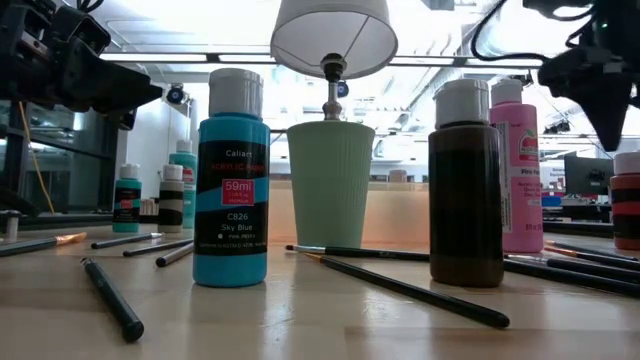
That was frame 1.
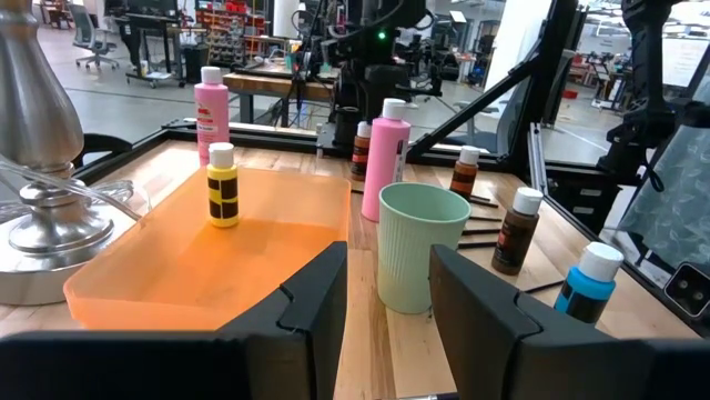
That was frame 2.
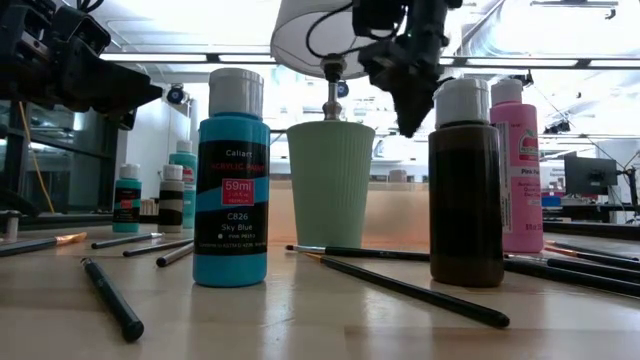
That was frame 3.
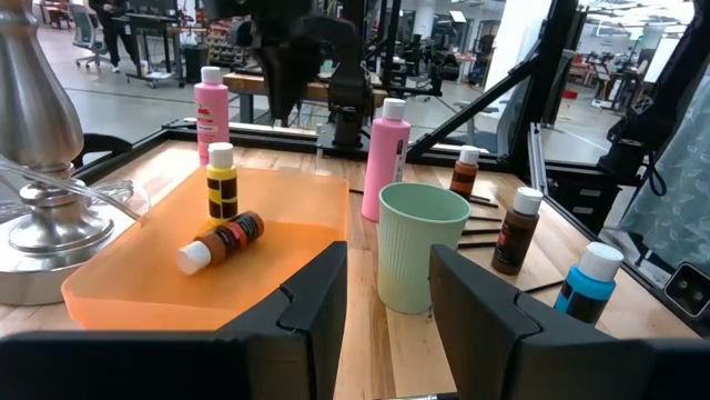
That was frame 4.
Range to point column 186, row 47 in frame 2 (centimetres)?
391.9 cm.
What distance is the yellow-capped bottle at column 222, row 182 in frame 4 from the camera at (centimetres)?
44.8 cm.
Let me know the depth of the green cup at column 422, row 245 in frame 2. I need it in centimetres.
31.6 cm.
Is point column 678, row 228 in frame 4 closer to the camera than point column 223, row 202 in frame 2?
No.
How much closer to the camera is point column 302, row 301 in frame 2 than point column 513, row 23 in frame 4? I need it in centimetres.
365.3 cm.
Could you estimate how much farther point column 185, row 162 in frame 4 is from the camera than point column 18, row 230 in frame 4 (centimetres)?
36.7 cm.
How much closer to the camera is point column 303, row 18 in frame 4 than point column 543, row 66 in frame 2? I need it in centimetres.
39.7 cm.
